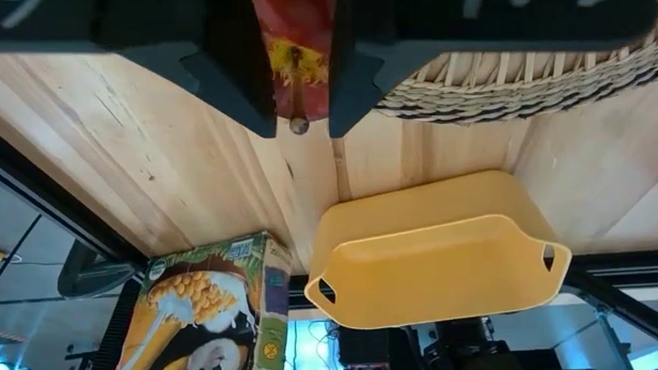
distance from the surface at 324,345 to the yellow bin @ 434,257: 3357 millimeters
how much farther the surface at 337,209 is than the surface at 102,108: 69 millimeters
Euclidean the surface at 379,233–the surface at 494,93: 126 millimeters
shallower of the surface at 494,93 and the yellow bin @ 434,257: the surface at 494,93
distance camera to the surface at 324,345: 3375 millimeters
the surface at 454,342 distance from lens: 386 millimeters
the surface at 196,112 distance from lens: 242 millimeters
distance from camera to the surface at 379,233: 268 millimeters
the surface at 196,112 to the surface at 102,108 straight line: 64 millimeters
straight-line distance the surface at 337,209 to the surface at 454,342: 220 millimeters
